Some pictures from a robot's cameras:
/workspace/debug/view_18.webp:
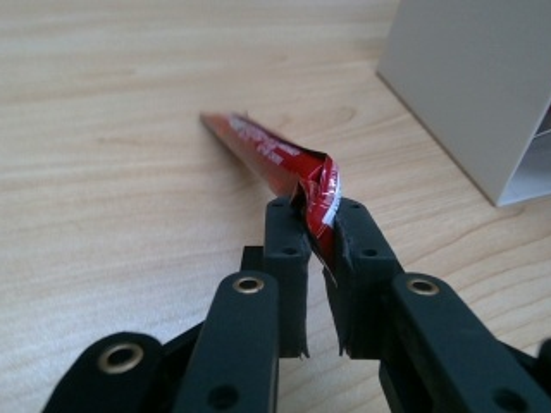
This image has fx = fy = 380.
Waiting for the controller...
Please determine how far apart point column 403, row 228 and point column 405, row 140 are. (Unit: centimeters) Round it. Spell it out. seven centimetres
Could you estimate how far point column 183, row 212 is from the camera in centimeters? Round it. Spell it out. sixteen centimetres
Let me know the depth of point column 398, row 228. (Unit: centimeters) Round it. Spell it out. seventeen centimetres
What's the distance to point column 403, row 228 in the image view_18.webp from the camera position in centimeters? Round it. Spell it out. seventeen centimetres
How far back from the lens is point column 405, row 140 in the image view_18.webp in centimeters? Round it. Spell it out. twenty-one centimetres
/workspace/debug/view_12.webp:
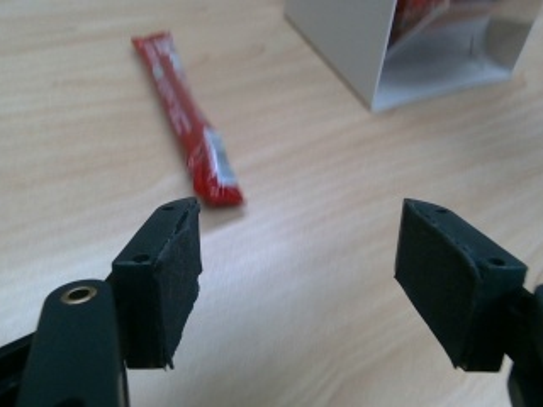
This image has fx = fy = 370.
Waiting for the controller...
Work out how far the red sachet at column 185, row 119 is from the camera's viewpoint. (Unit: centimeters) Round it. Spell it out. twenty centimetres
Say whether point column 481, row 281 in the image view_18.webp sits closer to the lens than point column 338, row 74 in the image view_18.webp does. yes
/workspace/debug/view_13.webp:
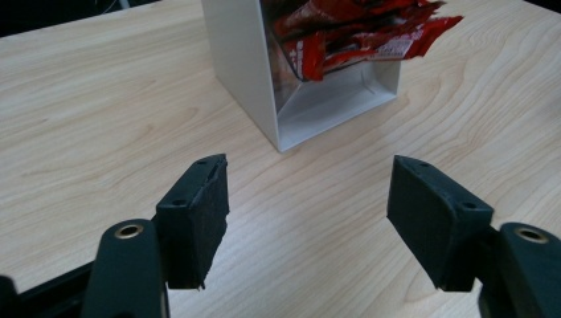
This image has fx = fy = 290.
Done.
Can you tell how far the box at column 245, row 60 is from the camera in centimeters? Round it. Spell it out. twenty-two centimetres
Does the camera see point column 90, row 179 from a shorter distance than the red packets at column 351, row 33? no
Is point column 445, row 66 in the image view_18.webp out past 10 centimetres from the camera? yes
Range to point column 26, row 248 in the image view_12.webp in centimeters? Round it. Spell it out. fifteen centimetres
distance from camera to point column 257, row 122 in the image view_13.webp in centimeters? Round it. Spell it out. twenty-five centimetres
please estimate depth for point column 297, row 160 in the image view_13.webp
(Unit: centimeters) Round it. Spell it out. twenty-three centimetres
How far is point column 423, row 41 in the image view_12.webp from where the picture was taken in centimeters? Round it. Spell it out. twenty-nine centimetres
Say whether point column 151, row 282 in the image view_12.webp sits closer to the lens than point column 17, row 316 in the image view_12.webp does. yes
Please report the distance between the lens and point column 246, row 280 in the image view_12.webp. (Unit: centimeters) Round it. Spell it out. sixteen centimetres
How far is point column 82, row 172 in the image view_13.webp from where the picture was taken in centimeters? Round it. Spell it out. twenty-two centimetres
